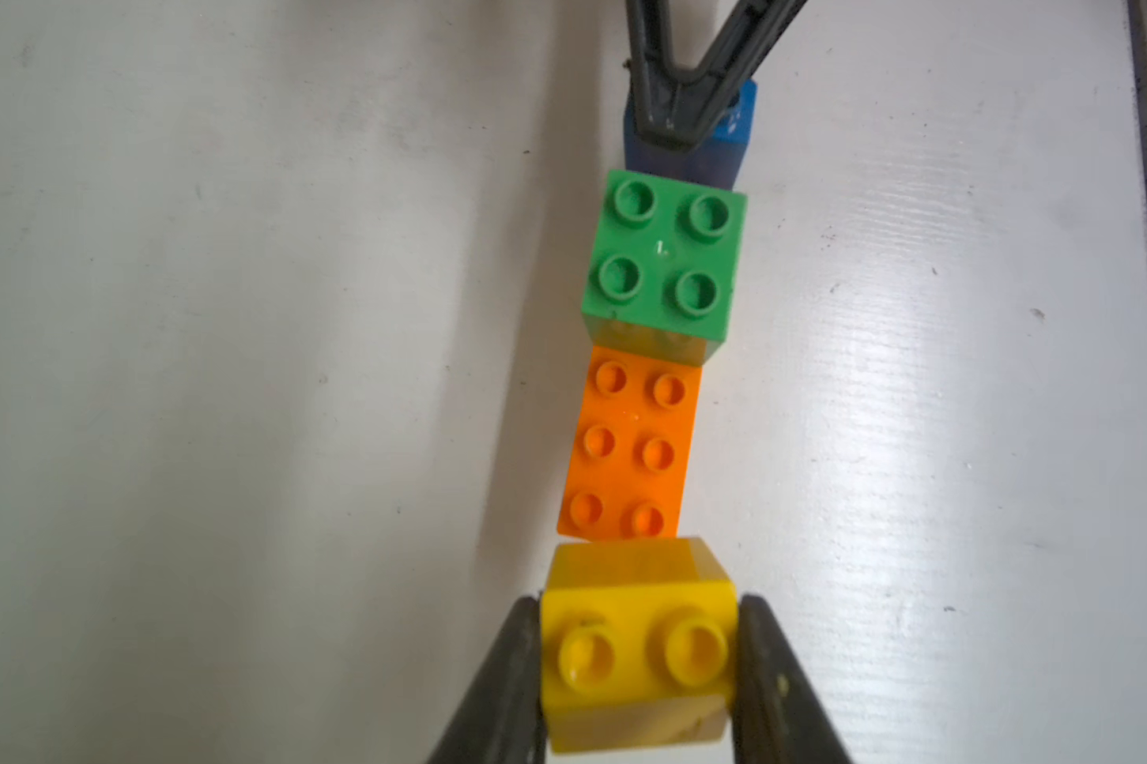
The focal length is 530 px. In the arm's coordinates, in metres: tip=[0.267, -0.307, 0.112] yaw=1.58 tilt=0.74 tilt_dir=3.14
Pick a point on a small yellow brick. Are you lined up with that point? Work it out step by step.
Small yellow brick: pixel (640, 601)
Going straight down, the gripper lands at: (642, 624)
Error right in the image ≈ 0.000 m
Error up in the image ≈ 0.006 m
Image right, in the arm's axes = (cos(yaw), sin(yaw)) = (cos(1.58), sin(1.58)) = (-0.009, 1.000)
Image up, in the arm's axes = (-sin(yaw), cos(yaw)) = (-1.000, -0.009)
Move = error right × image right + error up × image up = 0.000 × (-0.009, 1.000) + 0.006 × (-1.000, -0.009) = (-0.006, 0.000) m
New position = tip + move = (0.267, -0.307) + (-0.006, 0.000) = (0.261, -0.307) m
Distance to move = √((-0.006)² + 0.000²) = 0.006 m
Lined up (within 0.02 m)? 0.006 < 0.02, so yes
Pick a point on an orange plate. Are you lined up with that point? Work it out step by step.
Orange plate: pixel (630, 453)
Going straight down, the gripper lands at: (642, 624)
Error right in the image ≈ -0.002 m
Error up in the image ≈ 0.030 m
Image right, in the arm's axes = (cos(yaw), sin(yaw)) = (cos(1.58), sin(1.58)) = (-0.009, 1.000)
Image up, in the arm's axes = (-sin(yaw), cos(yaw)) = (-1.000, -0.009)
Move = error right × image right + error up × image up = -0.002 × (-0.009, 1.000) + 0.030 × (-1.000, -0.009) = (-0.030, -0.002) m
New position = tip + move = (0.267, -0.307) + (-0.030, -0.002) = (0.237, -0.309) m
Distance to move = √((-0.030)² + (-0.002)²) = 0.030 m
Lined up (within 0.02 m)? 0.030 ≥ 0.02, so no
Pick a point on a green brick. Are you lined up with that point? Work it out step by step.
Green brick: pixel (656, 305)
Going straight down, the gripper lands at: (642, 624)
Error right in the image ≈ 0.004 m
Error up in the image ≈ 0.057 m
Image right, in the arm's axes = (cos(yaw), sin(yaw)) = (cos(1.58), sin(1.58)) = (-0.009, 1.000)
Image up, in the arm's axes = (-sin(yaw), cos(yaw)) = (-1.000, -0.009)
Move = error right × image right + error up × image up = 0.004 × (-0.009, 1.000) + 0.057 × (-1.000, -0.009) = (-0.057, 0.003) m
New position = tip + move = (0.267, -0.307) + (-0.057, 0.003) = (0.210, -0.304) m
Distance to move = √((-0.057)² + 0.003²) = 0.057 m
Lined up (within 0.02 m)? 0.057 ≥ 0.02, so no
